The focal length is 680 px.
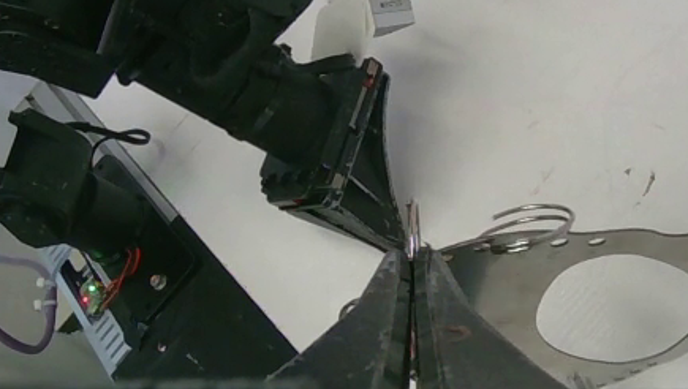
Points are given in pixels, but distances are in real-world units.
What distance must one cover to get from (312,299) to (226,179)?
0.156 m

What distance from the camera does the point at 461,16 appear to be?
0.542m

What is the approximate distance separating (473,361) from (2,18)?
1.020 ft

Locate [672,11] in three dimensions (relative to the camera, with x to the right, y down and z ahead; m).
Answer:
(0.224, -0.124, 0.439)

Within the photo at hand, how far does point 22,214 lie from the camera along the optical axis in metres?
0.524

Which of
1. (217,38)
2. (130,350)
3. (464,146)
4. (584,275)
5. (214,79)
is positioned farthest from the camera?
(130,350)

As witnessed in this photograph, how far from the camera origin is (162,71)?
358 millimetres

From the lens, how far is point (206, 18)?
32.6 cm

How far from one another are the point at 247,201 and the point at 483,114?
0.690ft

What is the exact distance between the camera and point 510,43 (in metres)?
0.504

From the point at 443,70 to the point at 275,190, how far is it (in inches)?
7.11

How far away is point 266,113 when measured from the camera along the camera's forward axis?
38.9 cm

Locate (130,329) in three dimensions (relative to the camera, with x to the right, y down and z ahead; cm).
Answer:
(-17.2, 11.0, 58.2)

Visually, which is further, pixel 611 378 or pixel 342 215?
pixel 342 215

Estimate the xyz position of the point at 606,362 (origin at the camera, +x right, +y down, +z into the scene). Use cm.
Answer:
(14.2, 9.1, 35.6)

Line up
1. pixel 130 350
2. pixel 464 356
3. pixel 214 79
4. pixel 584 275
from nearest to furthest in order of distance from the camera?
pixel 464 356
pixel 214 79
pixel 584 275
pixel 130 350

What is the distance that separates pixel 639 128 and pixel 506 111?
9.7 centimetres

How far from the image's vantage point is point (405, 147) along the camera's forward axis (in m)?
0.513

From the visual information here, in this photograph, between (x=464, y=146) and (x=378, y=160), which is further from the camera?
(x=464, y=146)

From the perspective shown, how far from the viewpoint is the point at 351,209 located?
412 mm

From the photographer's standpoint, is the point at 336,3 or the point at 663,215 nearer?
the point at 663,215

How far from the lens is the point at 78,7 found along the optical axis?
1.051 feet

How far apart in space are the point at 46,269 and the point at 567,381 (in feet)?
1.681
